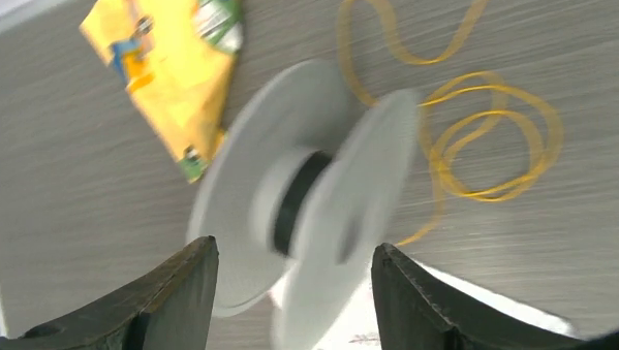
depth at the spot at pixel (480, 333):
7 centimeters
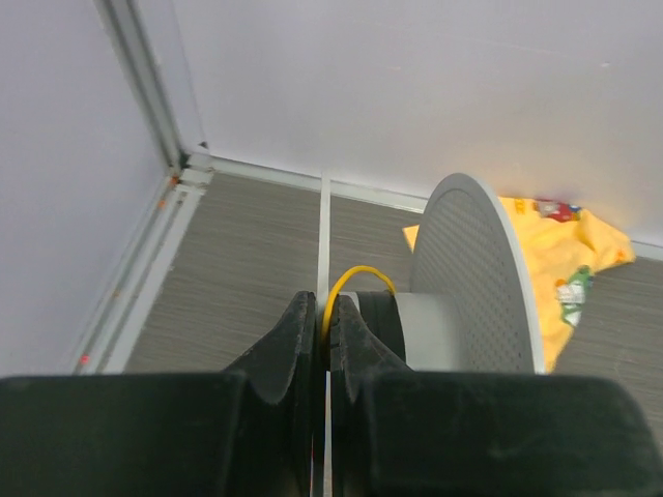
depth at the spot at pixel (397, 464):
3 centimeters
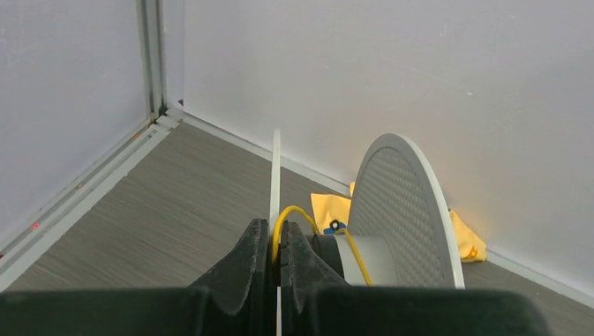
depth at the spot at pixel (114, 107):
63 centimeters
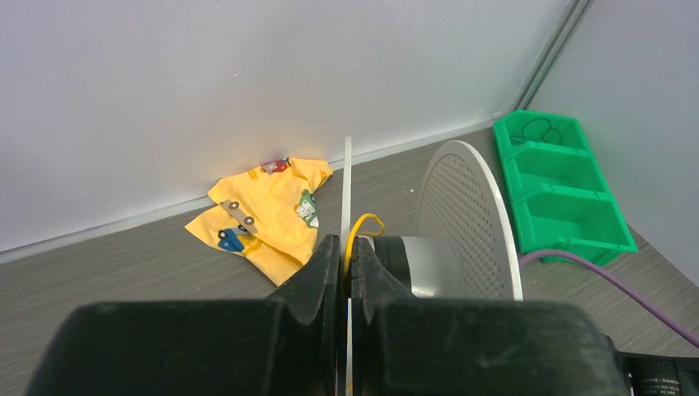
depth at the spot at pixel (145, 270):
57 centimeters
